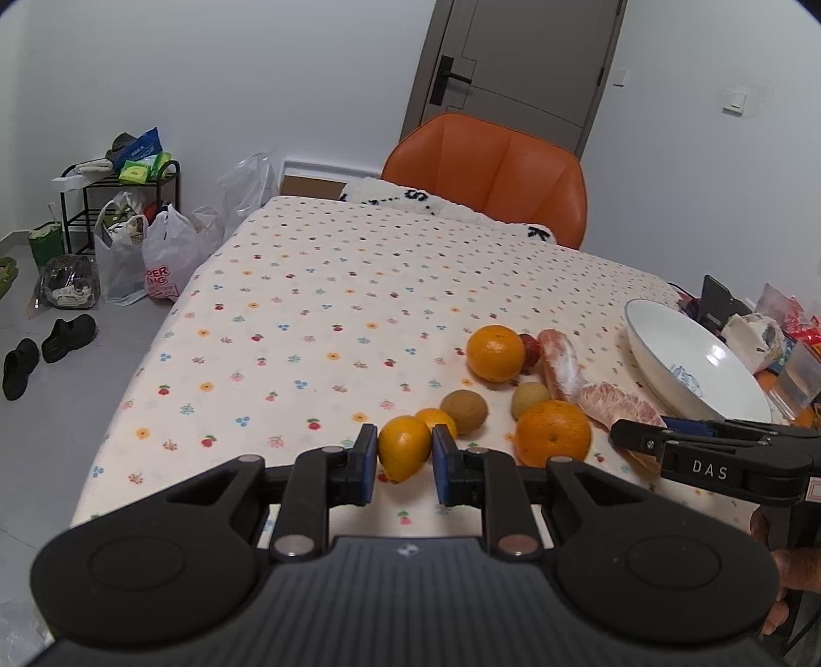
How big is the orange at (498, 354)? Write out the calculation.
Real size ≈ 4.0 cm
Opposite edges: (465, 354), (525, 354)
Size in pixels = 525 − 465 = 60 px
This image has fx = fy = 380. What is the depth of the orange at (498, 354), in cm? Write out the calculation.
Distance = focal length × real size ÷ size in pixels = 380 × 4.0 ÷ 60 = 25.3 cm
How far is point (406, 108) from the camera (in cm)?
146.0
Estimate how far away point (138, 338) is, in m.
1.184
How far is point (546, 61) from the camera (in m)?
1.329
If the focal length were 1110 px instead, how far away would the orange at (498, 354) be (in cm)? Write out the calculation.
Distance = focal length × real size ÷ size in pixels = 1110 × 4.0 ÷ 60 = 74.0 cm
